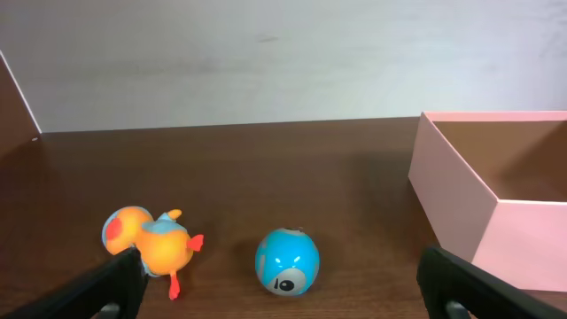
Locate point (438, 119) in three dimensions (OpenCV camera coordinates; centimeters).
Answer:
(20.3, -5.4, 37.7)

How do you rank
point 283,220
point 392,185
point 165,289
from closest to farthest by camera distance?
1. point 165,289
2. point 283,220
3. point 392,185

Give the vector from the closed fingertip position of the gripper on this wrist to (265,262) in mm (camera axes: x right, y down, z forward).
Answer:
(-16, 55, 152)

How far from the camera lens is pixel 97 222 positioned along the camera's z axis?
36.9 cm

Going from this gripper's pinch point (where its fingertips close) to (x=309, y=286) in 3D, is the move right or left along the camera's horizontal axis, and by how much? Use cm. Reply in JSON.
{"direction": "right", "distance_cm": 2.3}

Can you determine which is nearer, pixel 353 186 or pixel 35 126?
pixel 353 186

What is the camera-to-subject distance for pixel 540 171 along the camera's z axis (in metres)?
0.38

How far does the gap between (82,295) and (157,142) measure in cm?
54.4

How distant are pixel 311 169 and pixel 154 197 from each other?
236mm

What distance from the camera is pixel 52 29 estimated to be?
52.8 cm

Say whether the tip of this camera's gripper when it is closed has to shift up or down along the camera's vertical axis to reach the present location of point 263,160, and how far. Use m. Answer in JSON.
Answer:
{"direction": "up", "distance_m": 0.033}

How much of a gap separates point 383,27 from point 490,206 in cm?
41.6

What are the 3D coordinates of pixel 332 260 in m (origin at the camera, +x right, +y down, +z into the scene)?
(0.050, 0.105, 0.303)

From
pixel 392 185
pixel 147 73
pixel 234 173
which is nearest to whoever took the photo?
pixel 392 185

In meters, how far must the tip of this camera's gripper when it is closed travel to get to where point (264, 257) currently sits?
0.16

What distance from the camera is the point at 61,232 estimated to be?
35.6 cm

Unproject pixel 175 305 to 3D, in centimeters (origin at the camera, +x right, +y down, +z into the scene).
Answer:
(-10.1, 13.5, 26.5)

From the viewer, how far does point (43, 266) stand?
0.31 meters

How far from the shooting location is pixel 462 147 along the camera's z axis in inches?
15.65

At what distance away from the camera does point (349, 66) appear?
22.22 inches

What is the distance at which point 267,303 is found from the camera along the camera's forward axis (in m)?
0.26

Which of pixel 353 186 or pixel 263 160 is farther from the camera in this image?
pixel 263 160

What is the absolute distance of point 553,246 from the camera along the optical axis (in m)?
0.24

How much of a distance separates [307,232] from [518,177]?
317mm

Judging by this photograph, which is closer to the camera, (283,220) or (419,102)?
(283,220)

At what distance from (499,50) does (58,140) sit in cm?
90.4

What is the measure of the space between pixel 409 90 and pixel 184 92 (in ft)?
1.52
